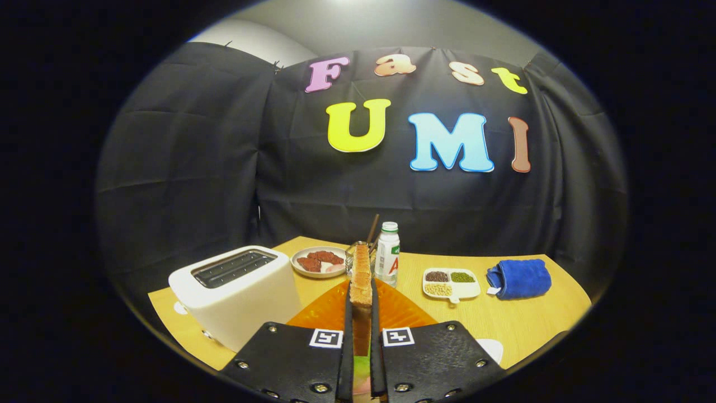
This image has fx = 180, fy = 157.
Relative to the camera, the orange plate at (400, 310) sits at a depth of 9.2 centimetres.
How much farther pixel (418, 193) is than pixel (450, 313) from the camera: 41.8 centimetres.
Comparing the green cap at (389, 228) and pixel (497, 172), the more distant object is pixel (497, 172).
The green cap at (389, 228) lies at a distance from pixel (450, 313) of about 27.3 centimetres.
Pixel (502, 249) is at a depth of 63.0 centimetres.
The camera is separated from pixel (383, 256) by 41.4 centimetres.
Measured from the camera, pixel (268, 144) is 96.7 centimetres away.
